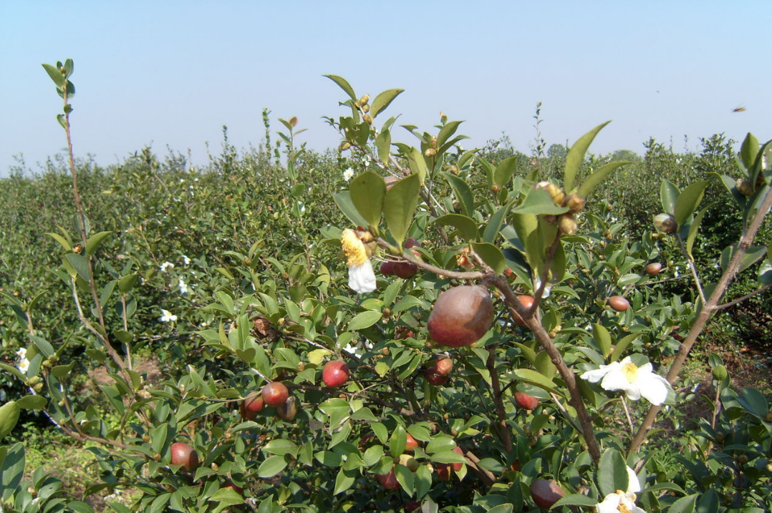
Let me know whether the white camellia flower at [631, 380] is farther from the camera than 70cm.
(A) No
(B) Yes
A
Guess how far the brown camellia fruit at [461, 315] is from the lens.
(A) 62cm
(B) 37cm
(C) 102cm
B
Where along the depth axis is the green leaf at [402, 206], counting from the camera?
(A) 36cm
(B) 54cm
A
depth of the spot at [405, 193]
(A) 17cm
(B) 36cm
B
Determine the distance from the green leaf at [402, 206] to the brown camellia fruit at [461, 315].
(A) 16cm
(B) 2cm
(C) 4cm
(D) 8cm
D
